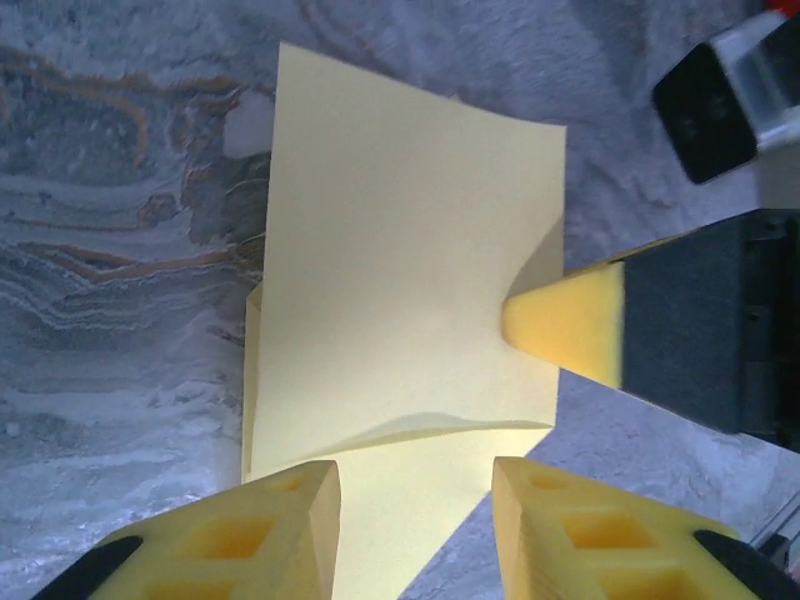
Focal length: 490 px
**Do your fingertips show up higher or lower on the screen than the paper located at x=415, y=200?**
lower

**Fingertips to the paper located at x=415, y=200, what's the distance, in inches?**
3.4 inches

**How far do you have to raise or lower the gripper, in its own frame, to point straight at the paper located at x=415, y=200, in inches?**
1.4 inches up

